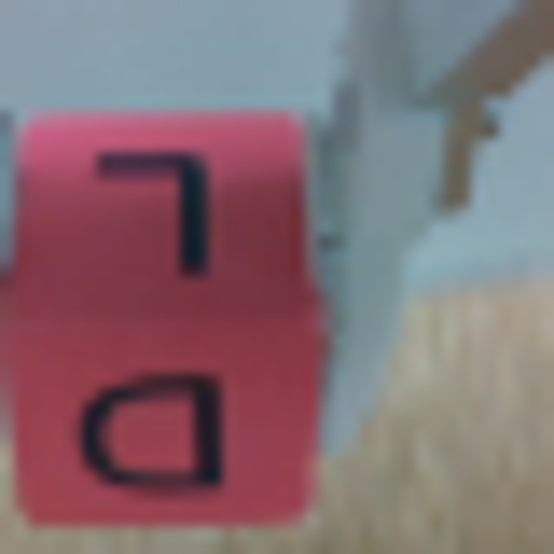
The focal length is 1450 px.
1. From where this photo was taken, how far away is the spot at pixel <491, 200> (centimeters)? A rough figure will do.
31 centimeters
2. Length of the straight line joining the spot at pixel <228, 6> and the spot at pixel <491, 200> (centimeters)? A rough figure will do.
8 centimeters
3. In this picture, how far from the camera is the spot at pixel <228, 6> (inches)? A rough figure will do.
11 inches
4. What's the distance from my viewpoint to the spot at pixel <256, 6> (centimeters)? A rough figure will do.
27 centimeters
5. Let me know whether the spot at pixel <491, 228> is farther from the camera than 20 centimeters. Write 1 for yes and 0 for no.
1
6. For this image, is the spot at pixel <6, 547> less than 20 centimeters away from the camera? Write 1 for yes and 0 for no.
0
